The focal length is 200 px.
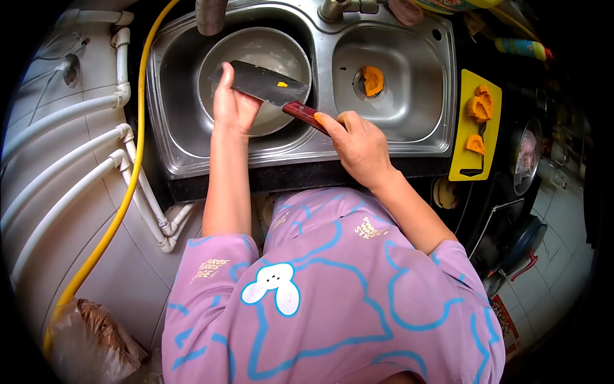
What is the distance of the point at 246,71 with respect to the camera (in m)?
0.32

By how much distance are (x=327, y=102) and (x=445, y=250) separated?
353mm

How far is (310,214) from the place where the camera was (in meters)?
0.39

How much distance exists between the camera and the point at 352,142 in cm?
26.9

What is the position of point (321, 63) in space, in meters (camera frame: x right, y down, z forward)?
(0.045, -0.269, 0.323)

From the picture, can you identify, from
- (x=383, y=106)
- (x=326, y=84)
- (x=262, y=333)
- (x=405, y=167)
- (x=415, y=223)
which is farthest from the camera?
(x=383, y=106)

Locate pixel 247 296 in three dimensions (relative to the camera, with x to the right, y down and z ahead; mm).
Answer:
(-51, 97, 172)

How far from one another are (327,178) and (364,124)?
180mm

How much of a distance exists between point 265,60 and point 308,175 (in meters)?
0.33

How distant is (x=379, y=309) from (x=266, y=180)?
1.174 ft

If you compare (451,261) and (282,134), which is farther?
(282,134)

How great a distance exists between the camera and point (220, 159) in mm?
294

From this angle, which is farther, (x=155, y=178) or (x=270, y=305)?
(x=155, y=178)

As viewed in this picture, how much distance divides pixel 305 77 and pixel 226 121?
0.892 ft

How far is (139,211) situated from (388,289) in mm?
465

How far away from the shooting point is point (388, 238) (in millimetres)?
248

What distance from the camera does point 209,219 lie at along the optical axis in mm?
313

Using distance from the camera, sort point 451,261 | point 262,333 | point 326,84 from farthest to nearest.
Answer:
point 326,84
point 451,261
point 262,333

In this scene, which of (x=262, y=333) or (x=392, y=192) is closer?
(x=262, y=333)

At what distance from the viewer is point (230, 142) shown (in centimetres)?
28.9

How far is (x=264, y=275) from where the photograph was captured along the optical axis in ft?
0.66

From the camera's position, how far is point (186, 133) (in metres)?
0.42

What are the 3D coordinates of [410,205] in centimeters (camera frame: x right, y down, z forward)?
(18.3, 1.1, 28.7)
